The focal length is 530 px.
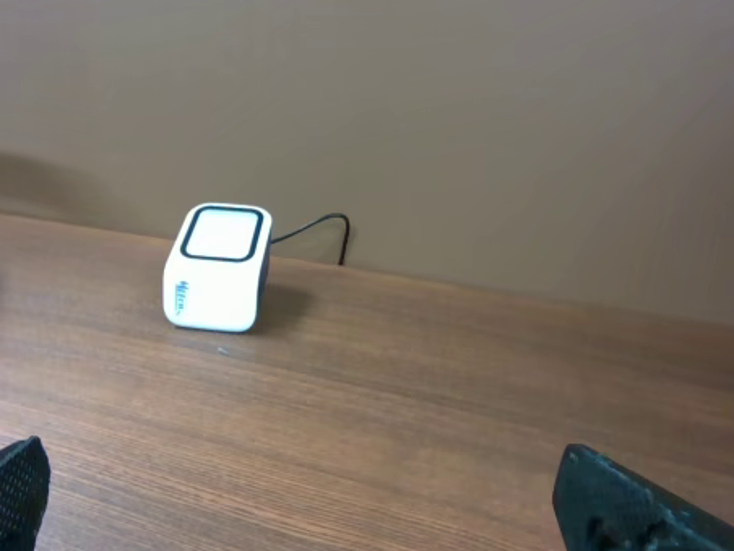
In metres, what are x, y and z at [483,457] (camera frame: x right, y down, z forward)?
(0.079, 0.126, 0.377)

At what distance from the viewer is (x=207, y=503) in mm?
309

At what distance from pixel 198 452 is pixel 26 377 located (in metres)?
0.167

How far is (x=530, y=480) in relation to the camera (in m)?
0.363

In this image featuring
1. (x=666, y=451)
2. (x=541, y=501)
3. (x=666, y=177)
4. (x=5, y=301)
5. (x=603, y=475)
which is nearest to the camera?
(x=603, y=475)

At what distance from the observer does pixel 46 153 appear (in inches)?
25.62

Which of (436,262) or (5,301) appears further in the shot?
(436,262)

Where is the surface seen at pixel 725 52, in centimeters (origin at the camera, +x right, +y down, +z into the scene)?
(32.0, -20.1, 51.4)

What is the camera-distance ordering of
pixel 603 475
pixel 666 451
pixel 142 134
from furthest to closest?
pixel 142 134 > pixel 666 451 > pixel 603 475

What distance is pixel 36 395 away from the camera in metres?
0.372

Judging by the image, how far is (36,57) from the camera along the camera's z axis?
23.71 inches

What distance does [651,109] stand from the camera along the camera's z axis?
53.9cm

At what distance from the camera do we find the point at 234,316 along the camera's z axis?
0.476 m

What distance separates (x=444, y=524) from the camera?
0.320m

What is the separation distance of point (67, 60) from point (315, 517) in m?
0.599

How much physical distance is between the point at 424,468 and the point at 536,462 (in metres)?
0.080

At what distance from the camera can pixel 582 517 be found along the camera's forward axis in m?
0.091

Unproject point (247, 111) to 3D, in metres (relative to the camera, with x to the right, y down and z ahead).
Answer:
(-0.138, -0.189, 0.594)

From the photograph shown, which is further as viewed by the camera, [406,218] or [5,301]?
[406,218]

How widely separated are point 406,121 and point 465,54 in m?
0.085

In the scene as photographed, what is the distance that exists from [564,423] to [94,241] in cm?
56.7

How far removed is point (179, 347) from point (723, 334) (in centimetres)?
55.0
